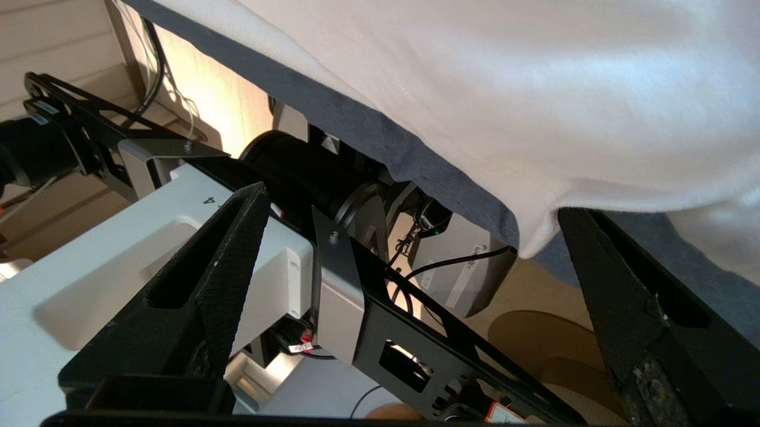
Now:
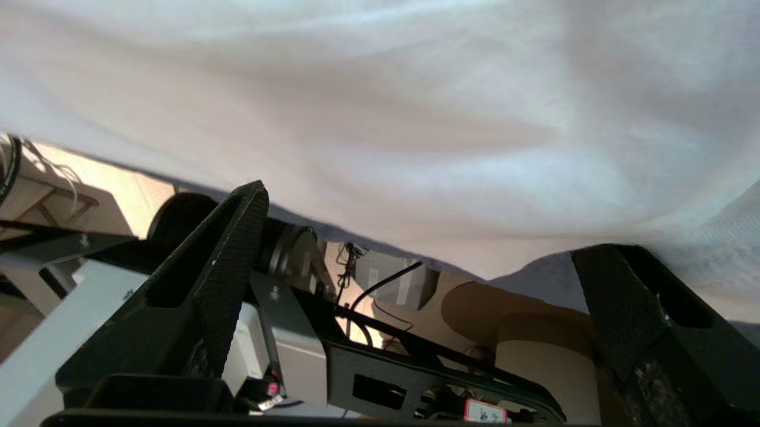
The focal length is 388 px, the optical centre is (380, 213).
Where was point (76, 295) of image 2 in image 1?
[165, 190]
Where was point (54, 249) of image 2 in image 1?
[163, 147]
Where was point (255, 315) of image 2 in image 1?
[309, 253]
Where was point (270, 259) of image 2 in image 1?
[338, 210]
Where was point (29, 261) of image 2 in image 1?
[142, 151]
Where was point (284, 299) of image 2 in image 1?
[341, 246]
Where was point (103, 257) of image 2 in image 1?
[198, 163]
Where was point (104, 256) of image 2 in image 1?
[199, 163]
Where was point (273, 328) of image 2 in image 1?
[323, 269]
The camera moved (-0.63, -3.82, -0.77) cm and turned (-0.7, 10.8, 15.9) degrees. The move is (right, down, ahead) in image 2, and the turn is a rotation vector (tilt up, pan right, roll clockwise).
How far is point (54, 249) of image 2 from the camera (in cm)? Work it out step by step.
Same point in image 1: (163, 147)
Lens distortion: small
Corrected for the turn = (163, 147) rotated by (0.7, -10.8, -15.9) degrees = (42, 214)
Parallax in y = 214 - 249 = -35 px
Pixels from centre = 214 - 213 = 1 px
Depth = (focal length × move down - pixels from centre × move ahead) / parallax = (388 × (-3.82) - 1 × (-0.77)) / (-35) = (-1482.16 - (-0.77)) / (-35) = -1481.39 / (-35) = 42.3 cm
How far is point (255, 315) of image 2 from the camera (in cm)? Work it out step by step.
Same point in image 1: (309, 253)
Lens distortion: small
Corrected for the turn = (309, 253) rotated by (0.7, -10.8, -15.9) degrees = (245, 279)
Parallax in y = 279 - 315 = -36 px
Pixels from centre = 279 - 213 = 66 px
Depth = (focal length × move down - pixels from centre × move ahead) / parallax = (388 × (-3.82) - 66 × (-0.77)) / (-36) = (-1482.16 - (-50.82)) / (-36) = -1431.34 / (-36) = 39.8 cm
